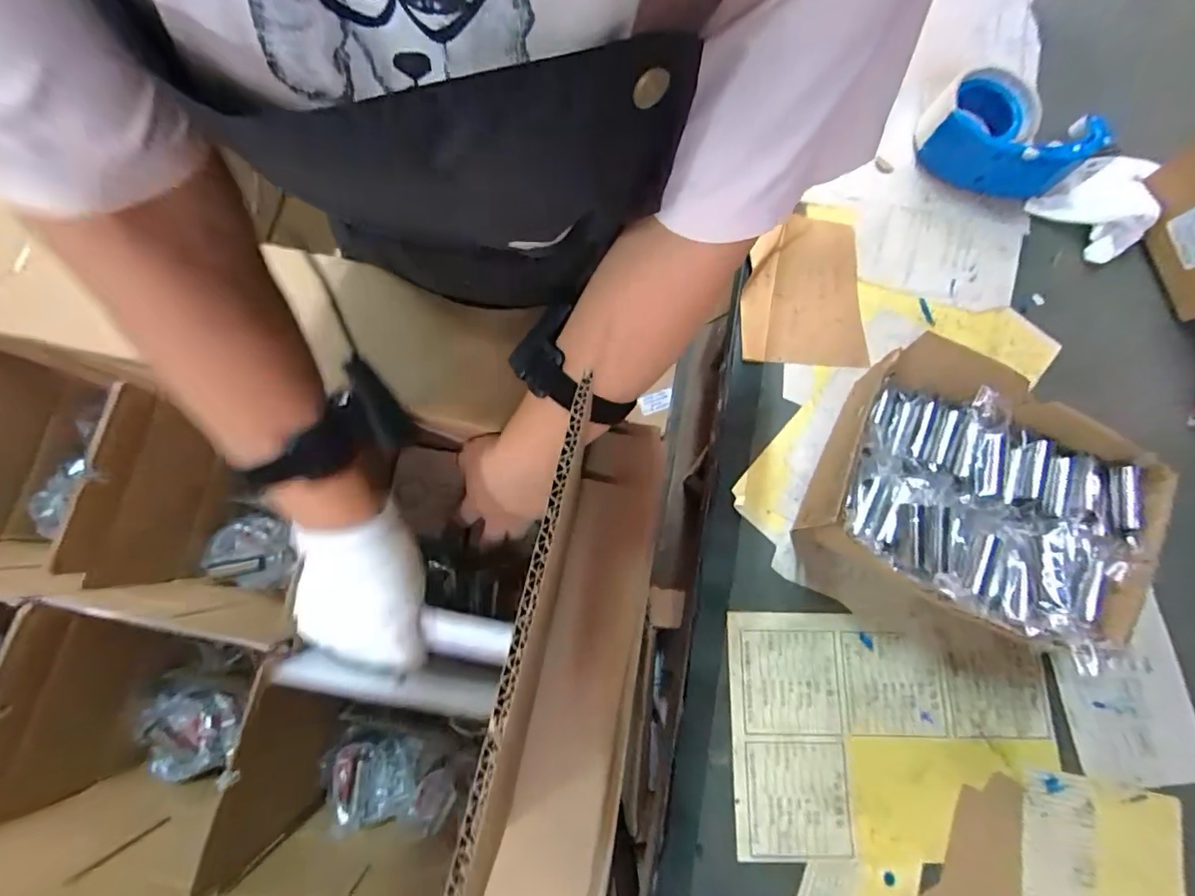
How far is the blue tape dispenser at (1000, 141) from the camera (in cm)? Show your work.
Edge pixels: (935, 99), (1076, 168)
Actual size ≈ 15.4 cm
Size in pixels = √((1076 − 935)² + (168 − 99)²) = 157 px
Focal length ≈ 510 px
Distance from the camera = focal length × actual size ÷ size in pixels = 510 × 15.4 ÷ 157 = 50.0 cm
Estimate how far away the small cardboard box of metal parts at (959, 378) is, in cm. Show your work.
Edge pixels: (823, 447), (1149, 590)
Actual size ≈ 28.3 cm
Size in pixels = √((1149 − 823)² + (590 − 447)²) = 356 px
Distance from the camera = focal length × actual size ÷ size in pixels = 510 × 28.3 ÷ 356 = 40.5 cm
